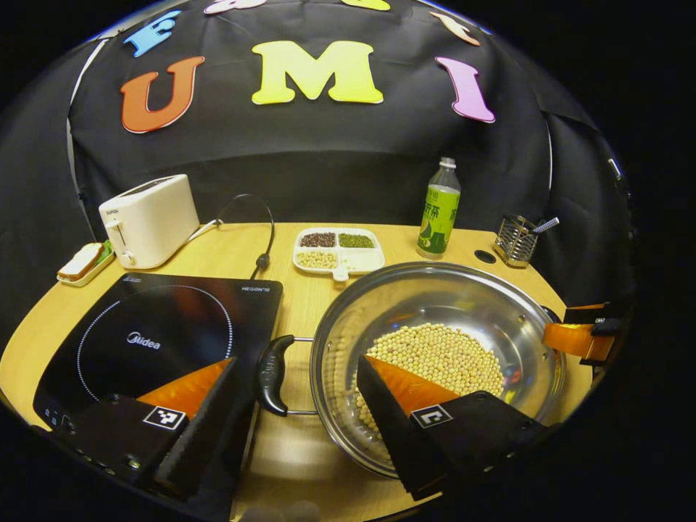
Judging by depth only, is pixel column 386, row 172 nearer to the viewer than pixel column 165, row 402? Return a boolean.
False
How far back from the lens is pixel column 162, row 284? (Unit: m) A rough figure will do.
Somewhere near 0.22 m.
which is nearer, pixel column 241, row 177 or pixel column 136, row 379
Looks like pixel column 136, row 379.
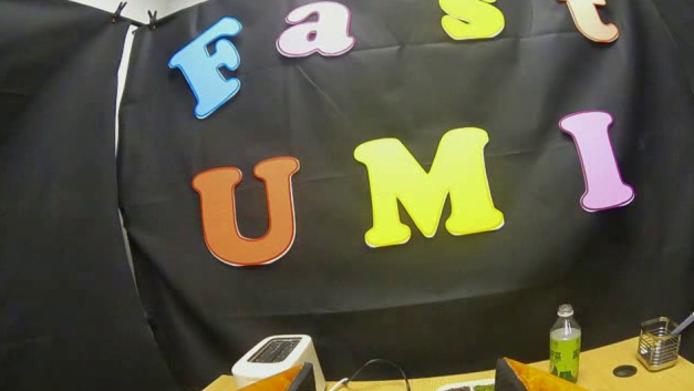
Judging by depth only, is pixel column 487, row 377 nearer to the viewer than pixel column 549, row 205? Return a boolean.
True
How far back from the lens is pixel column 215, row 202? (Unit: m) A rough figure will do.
Somewhere near 0.89 m.
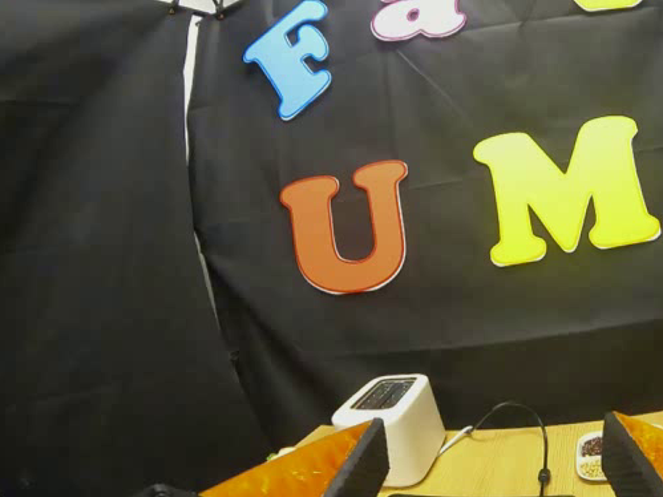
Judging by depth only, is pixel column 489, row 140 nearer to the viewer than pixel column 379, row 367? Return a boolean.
True
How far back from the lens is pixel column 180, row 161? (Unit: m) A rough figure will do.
Somewhere near 1.03 m.
